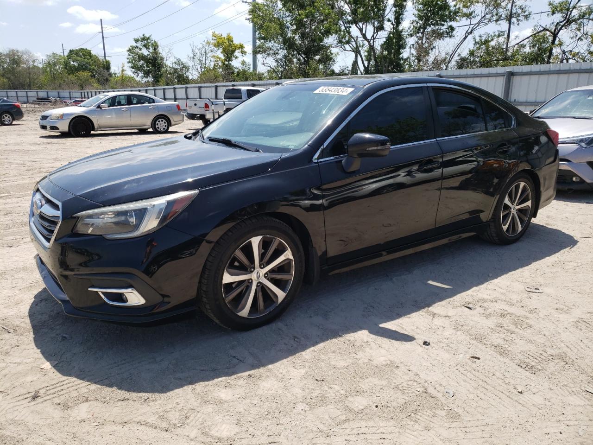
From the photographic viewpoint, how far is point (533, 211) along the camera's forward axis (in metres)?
5.23

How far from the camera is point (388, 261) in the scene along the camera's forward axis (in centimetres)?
460

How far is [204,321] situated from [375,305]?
1.30 metres

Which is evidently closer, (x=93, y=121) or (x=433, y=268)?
(x=433, y=268)

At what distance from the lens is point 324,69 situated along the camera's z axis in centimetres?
4241

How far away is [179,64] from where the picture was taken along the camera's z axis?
56219mm

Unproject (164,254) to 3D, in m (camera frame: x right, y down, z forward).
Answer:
(-0.77, 0.19, 2.77)

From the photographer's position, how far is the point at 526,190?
503cm

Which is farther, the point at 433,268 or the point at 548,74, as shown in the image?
the point at 548,74

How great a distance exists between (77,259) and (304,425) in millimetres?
1605

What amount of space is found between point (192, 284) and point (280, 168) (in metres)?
0.97

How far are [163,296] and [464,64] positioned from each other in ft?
121

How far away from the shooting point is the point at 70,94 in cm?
5934

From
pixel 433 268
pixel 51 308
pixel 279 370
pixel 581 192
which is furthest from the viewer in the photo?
pixel 581 192

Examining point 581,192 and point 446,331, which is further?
point 581,192

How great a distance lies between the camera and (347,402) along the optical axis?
2553 millimetres

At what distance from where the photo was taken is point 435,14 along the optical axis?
3506 cm

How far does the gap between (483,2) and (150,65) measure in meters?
42.4

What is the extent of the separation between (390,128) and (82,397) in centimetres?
288

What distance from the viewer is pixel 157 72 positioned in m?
61.0

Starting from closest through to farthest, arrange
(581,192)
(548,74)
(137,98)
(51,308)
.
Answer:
(51,308), (581,192), (548,74), (137,98)

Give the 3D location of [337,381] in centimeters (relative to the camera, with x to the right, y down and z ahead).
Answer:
(23, 91, 273)

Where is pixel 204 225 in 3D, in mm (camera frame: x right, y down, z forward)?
(-558, 21, 2859)
